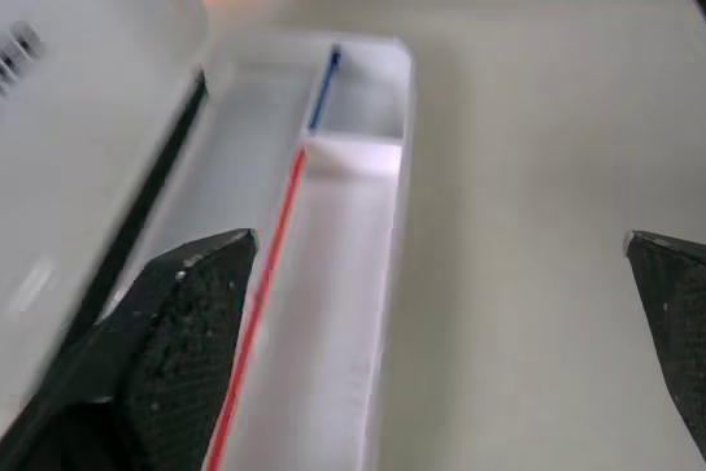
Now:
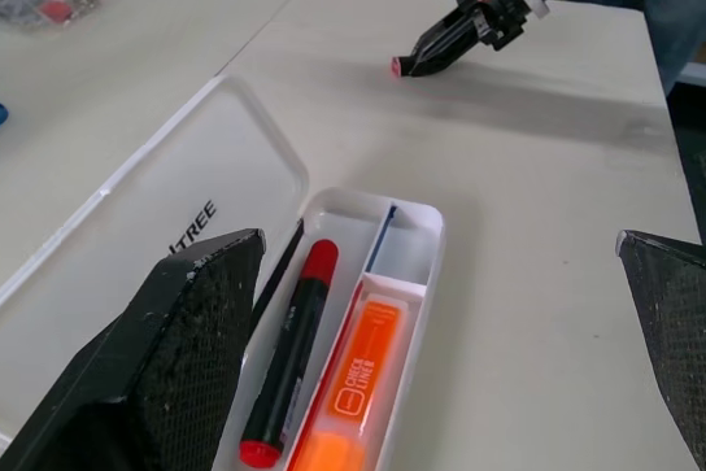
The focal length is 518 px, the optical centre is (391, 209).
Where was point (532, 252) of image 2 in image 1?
[530, 94]
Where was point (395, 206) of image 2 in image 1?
[338, 51]
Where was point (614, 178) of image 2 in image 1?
[611, 5]
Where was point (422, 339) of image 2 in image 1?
[402, 218]
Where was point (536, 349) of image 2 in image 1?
[560, 214]
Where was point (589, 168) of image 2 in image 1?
out of view
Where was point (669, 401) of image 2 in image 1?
on the gripper
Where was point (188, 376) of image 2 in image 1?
on the gripper
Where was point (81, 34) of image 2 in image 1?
out of view
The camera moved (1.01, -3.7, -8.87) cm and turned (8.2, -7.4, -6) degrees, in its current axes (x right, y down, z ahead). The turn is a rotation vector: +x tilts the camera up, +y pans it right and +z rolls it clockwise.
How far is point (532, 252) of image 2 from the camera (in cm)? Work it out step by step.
Match in image 1: (530, 94)
Lens distortion: small
With the camera's turn undone = (530, 94) rotated by (-8.2, 7.4, 6) degrees = (609, 185)
Parallax in x = 609 - 532 = 77 px
Pixels from centre = 609 - 391 = 218 px
Depth = (focal length * move right - pixels from centre * move ahead) / parallax = (518 * 1.01 - 218 * (-8.87)) / 77 = (523.18 - (-1933.66)) / 77 = 2456.84 / 77 = 31.9 cm
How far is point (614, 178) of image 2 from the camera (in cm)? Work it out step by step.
Match in image 1: (611, 5)
Lens distortion: small
With the camera's turn undone = (611, 5) rotated by (-8.2, 7.4, 6) degrees = (701, 104)
Parallax in x = 701 - 614 = 87 px
Pixels from centre = 701 - 391 = 310 px
Depth = (focal length * move right - pixels from centre * move ahead) / parallax = (518 * 1.01 - 310 * (-8.87)) / 87 = (523.18 - (-2749.7)) / 87 = 3272.88 / 87 = 37.6 cm
